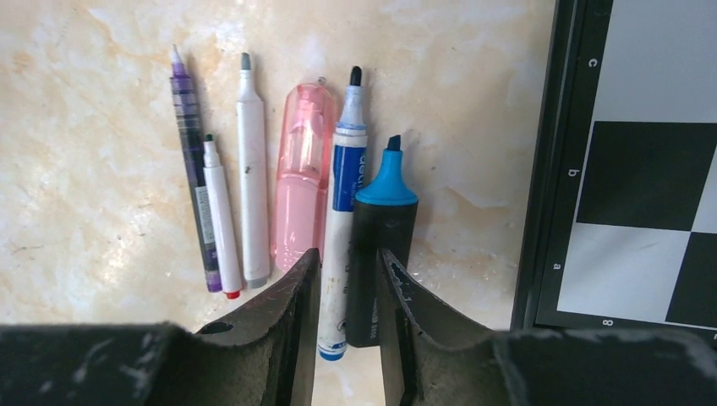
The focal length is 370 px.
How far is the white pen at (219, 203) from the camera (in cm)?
19.2
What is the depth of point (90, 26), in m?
0.178
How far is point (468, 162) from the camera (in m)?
0.153
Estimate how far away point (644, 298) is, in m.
0.131
